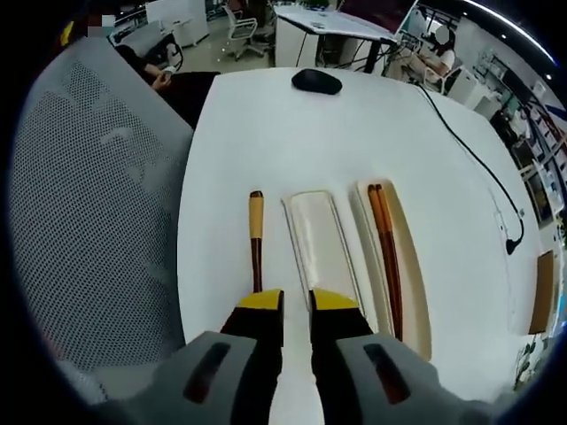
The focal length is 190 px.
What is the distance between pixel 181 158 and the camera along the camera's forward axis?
24.0 cm

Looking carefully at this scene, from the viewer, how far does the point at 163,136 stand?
205mm

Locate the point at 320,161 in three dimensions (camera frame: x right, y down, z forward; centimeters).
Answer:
(3.4, -5.8, 23.6)

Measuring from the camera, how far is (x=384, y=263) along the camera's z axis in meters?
0.174

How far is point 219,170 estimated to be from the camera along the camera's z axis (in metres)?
0.223

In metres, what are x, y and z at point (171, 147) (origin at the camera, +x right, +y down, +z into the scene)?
(-0.179, -0.087, 0.223)

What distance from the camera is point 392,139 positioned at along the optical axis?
10.60 inches

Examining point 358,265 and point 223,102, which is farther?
point 223,102

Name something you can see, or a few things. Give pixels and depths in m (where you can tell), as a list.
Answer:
- pale case lid [317, 243]: 0.189 m
- wooden spoon [255, 239]: 0.185 m
- white worktop [266, 142]: 0.246 m
- mesh chair [89, 204]
- tan case tray [407, 266]: 0.171 m
- black mouse [316, 81]: 0.300 m

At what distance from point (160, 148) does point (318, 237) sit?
23.8cm

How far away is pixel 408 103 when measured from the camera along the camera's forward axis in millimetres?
341

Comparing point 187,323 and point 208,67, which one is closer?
point 187,323

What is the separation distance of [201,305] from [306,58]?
2130mm

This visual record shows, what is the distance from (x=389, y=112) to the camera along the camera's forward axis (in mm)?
307

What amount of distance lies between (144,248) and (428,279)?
0.340m

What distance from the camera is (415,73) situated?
1.277m

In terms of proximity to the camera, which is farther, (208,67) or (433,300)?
(208,67)

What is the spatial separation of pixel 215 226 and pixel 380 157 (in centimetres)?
23.9
